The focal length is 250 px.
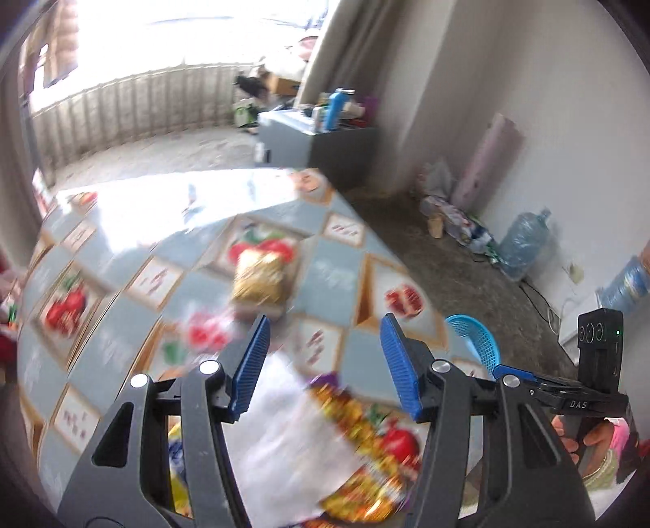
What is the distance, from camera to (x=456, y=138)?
4.703ft

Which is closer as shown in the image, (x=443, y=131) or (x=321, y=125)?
(x=321, y=125)

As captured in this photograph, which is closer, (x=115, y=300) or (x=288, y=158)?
(x=115, y=300)

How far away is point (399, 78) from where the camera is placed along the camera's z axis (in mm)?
1093

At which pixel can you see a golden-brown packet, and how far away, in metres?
(260, 280), 0.252 metres

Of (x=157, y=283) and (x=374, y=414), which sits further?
(x=157, y=283)

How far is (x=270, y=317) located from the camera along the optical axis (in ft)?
0.851

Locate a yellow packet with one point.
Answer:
(177, 467)

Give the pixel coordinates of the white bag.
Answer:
[284, 439]

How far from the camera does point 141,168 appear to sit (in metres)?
1.210

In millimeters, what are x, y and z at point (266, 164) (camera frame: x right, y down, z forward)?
(-300, -463, 1144)

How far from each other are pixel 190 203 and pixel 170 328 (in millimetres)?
221

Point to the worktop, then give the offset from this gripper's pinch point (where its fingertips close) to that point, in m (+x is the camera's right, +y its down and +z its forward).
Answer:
(333, 276), offset (0.008, -0.012, 0.189)

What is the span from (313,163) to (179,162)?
0.962 metres

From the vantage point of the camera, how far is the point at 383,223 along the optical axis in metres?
1.276

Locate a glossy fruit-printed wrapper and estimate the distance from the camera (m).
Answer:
(366,443), 0.184 m

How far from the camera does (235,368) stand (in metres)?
0.078

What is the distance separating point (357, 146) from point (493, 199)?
3.318 feet

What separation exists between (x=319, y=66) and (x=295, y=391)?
1.402m

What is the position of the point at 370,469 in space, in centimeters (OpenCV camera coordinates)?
(3.7, 18.0, 15.5)

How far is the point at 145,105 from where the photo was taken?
4.363 feet

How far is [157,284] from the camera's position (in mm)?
247
